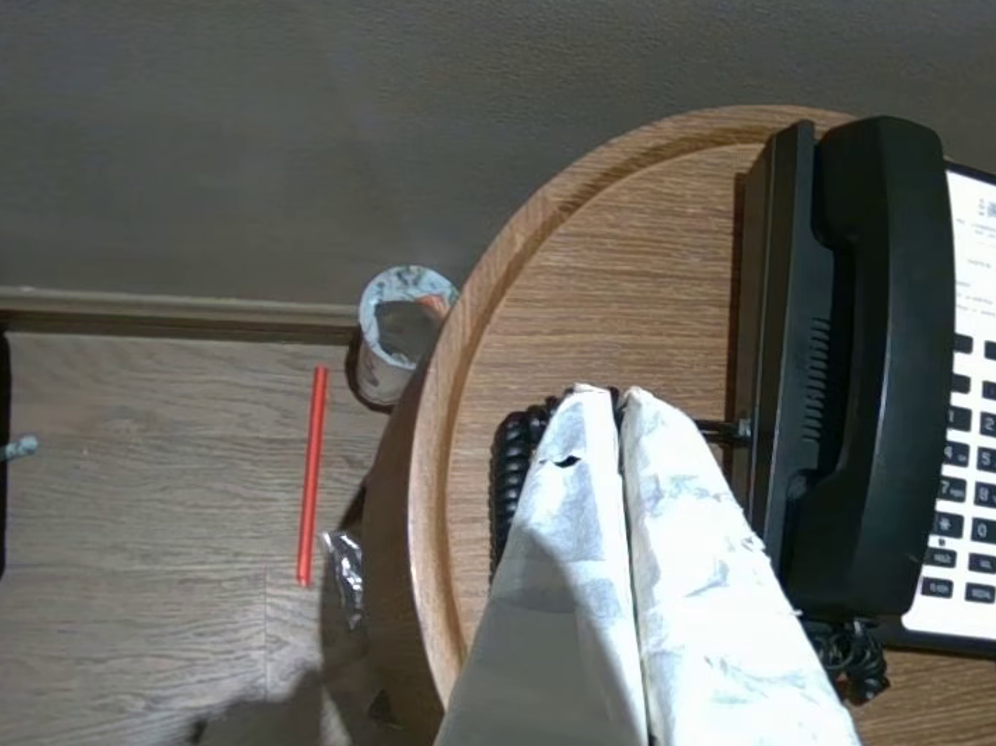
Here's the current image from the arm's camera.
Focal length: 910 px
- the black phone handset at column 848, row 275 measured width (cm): 8.5
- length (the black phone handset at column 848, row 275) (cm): 20.4
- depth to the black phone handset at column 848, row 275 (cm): 35.8
